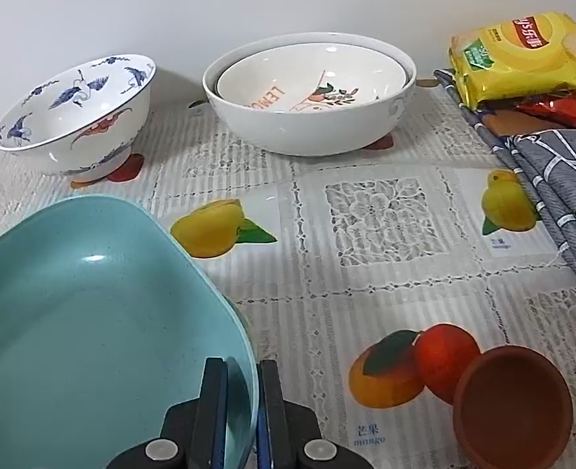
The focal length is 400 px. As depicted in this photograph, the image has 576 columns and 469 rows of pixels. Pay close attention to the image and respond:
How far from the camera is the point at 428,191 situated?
1.030ft

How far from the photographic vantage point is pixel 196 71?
1.463 feet

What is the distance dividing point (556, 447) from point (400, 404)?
0.093 metres

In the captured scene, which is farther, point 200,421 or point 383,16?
point 383,16

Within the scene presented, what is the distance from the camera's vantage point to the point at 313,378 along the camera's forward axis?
0.218 metres

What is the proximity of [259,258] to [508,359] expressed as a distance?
176mm

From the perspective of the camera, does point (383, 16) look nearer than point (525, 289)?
No

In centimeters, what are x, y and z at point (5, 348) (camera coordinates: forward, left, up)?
(13.9, 12.2, -4.8)

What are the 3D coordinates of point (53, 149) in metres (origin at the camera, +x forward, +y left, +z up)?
(0.292, 0.193, 0.076)

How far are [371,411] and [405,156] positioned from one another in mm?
233

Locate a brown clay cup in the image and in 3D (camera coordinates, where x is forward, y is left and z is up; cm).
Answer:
(510, 412), at (17.5, -12.1, -9.0)

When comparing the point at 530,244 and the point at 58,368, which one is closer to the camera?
the point at 58,368

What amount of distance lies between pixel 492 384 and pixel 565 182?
170 mm

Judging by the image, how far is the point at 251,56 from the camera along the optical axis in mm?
404

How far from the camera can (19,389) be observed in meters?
0.129

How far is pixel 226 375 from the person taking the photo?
0.106 m

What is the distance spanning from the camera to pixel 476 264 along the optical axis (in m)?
0.263

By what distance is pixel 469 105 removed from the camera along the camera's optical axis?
1.242ft
